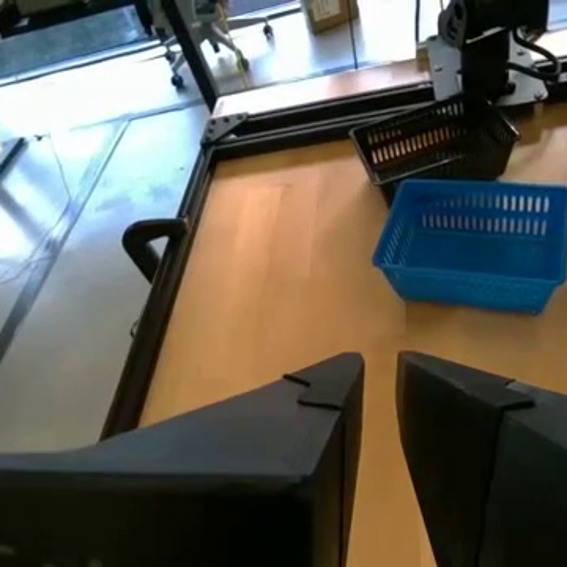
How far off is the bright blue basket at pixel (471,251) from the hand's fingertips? About 425 mm.
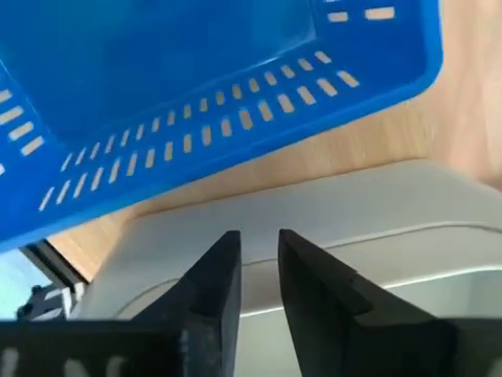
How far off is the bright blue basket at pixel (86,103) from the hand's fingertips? About 140 mm.
